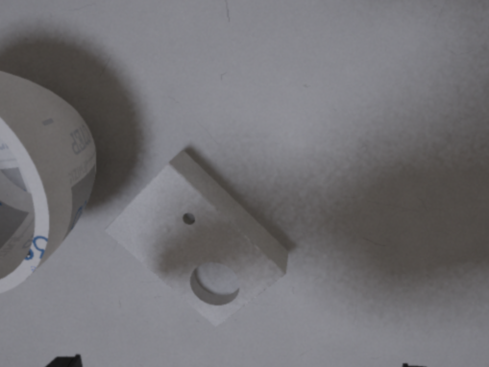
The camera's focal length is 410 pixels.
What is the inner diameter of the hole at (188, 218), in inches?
Roughly 0.2 inches.
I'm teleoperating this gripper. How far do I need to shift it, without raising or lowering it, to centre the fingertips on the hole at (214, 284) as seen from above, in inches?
Roughly 0.7 inches.
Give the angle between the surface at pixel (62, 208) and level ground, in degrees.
Roughly 87°.
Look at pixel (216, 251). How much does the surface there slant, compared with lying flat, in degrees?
Roughly 0°.
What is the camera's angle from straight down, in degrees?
Roughly 22°.
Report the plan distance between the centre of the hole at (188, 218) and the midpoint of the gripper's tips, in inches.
Roughly 1.6 inches.
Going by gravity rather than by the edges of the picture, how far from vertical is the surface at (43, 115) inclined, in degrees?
Roughly 7°.
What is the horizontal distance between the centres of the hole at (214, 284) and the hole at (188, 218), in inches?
Roughly 1.2 inches.
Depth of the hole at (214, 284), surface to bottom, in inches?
Roughly 0.3 inches.
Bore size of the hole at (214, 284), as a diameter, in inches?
Roughly 0.8 inches.
